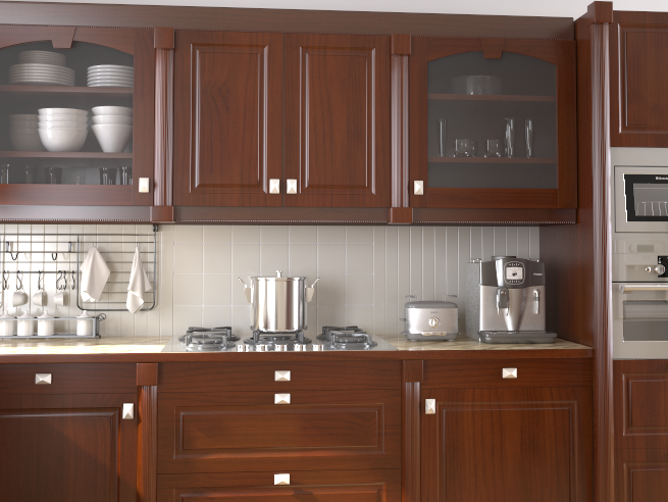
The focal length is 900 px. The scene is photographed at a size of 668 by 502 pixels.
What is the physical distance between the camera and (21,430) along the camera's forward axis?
3022 mm

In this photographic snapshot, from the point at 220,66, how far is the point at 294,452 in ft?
4.52

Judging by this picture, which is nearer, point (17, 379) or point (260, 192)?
point (17, 379)

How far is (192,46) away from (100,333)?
121cm

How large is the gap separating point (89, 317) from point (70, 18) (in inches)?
44.3

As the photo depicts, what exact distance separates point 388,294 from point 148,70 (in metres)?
1.32

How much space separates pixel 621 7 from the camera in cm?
384

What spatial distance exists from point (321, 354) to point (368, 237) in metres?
0.78

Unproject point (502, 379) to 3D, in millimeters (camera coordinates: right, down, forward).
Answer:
(590, 447, 3186)

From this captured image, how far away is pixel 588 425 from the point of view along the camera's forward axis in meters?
3.22

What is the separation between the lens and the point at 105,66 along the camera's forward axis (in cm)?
317

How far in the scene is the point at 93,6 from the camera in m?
3.18

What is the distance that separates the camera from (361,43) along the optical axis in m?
3.26

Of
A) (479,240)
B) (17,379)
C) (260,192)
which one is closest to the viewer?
(17,379)

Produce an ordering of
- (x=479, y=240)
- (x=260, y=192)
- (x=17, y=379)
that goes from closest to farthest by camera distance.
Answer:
(x=17, y=379) < (x=260, y=192) < (x=479, y=240)

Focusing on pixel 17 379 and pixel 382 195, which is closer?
pixel 17 379

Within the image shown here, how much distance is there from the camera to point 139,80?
10.4ft

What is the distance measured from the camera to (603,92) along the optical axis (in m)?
3.15

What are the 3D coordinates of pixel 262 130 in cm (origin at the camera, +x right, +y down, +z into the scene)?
(-26, -44, 323)

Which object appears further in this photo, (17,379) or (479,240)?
(479,240)

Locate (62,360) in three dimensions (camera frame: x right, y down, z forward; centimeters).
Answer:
(-89, 36, 299)

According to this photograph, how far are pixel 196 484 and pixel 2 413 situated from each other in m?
0.68

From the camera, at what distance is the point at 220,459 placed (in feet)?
10.1
